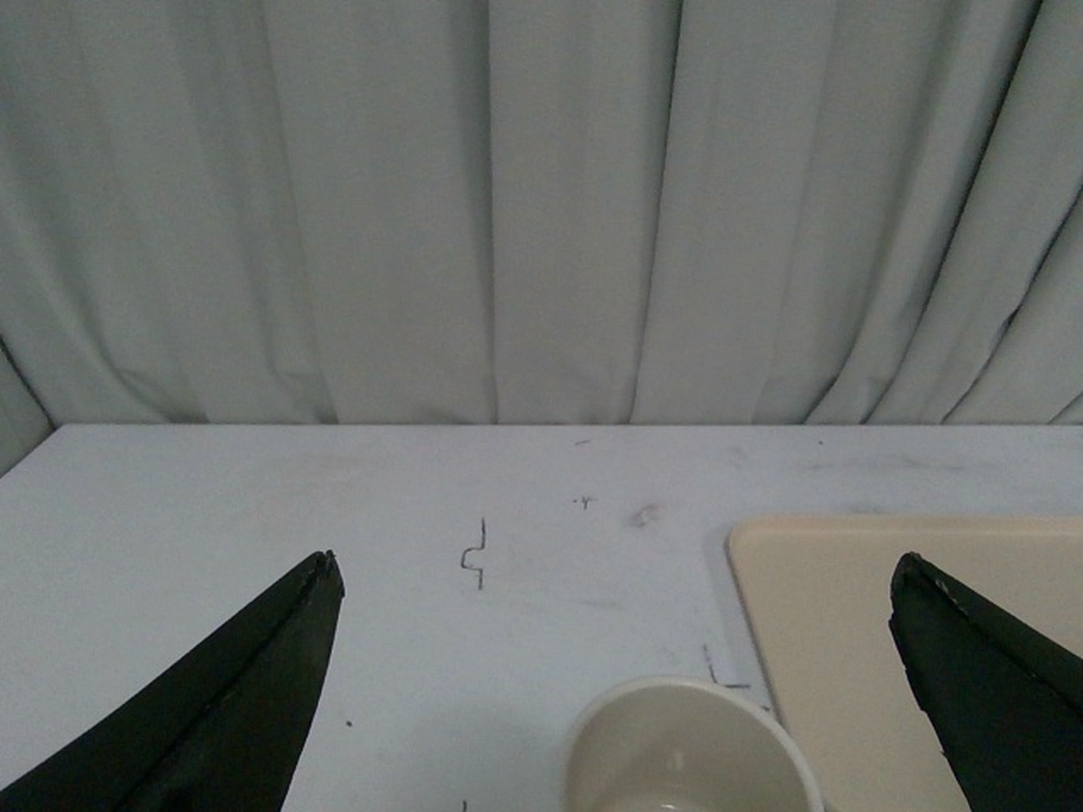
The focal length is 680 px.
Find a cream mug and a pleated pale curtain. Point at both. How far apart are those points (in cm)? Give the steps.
Cream mug: at (686, 751), depth: about 30.4 cm
Pleated pale curtain: at (542, 203), depth: about 47.8 cm
Gap across the image: about 30.9 cm
Depth gap = 47.8 - 30.4 = 17.4 cm
Total distance = sqrt(gap across the image^2 + depth gap^2) = sqrt(30.9^2 + 17.4^2) = 35.5 cm
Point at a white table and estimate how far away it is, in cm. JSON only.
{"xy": [256, 510], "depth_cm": 51.4}
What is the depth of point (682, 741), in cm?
30.0
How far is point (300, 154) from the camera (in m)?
0.455
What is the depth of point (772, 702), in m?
0.371
